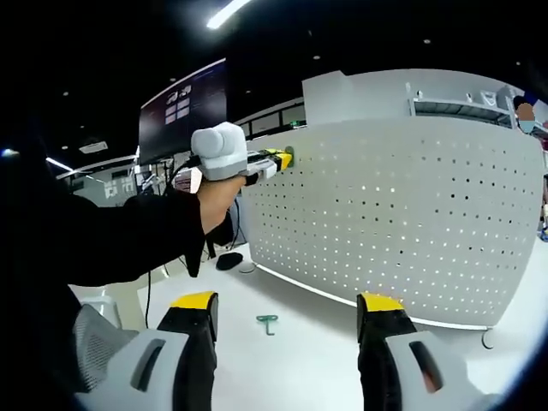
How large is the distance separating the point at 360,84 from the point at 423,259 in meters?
2.997

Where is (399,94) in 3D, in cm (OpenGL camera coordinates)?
(168.1, 169.8, -185.8)

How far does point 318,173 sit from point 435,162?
0.210 m

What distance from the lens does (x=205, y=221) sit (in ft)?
0.806

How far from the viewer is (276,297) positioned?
1.320 feet

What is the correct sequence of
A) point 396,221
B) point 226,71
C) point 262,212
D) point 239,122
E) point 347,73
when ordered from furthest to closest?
point 239,122
point 347,73
point 226,71
point 262,212
point 396,221

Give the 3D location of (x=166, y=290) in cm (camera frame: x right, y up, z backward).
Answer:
(-34.9, -23.8, -41.1)

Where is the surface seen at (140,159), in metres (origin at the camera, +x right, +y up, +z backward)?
(-0.775, 0.271, -0.717)

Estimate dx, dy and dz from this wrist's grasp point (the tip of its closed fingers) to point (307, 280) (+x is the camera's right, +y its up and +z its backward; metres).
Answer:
(0.045, -0.117, -0.291)

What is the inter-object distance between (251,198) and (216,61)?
60.0cm

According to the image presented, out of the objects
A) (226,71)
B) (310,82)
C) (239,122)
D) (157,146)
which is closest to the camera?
(226,71)

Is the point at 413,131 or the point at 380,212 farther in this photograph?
the point at 380,212

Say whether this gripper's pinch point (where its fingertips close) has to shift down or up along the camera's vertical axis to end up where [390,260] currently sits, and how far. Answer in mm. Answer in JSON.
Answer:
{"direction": "down", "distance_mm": 34}

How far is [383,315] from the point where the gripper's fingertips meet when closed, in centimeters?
6.9

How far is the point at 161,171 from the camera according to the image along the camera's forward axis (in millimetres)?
3944

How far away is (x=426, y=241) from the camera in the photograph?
0.221 metres

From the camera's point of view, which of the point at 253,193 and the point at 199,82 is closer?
the point at 253,193

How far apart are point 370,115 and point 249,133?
10.816 feet

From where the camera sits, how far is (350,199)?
30.2 centimetres

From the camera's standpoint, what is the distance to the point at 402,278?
0.260 metres

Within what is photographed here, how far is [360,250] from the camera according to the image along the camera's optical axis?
30.9cm

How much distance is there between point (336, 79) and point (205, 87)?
9.046 ft

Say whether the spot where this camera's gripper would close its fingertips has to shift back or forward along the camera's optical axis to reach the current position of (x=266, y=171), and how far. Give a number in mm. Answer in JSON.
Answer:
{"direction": "forward", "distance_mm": 158}

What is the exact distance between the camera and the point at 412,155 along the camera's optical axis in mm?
212

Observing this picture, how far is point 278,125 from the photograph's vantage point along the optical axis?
397.5 cm

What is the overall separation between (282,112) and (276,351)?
4304 mm
